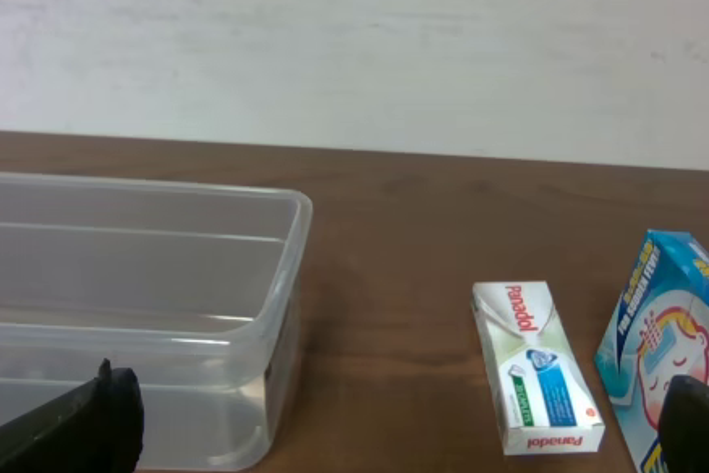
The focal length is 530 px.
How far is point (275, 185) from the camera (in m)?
0.528
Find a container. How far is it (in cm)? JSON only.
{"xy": [57, 272], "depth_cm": 33.9}
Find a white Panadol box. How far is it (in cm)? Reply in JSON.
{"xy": [551, 420], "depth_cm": 27.1}
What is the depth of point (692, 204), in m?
0.544
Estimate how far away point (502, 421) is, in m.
0.284
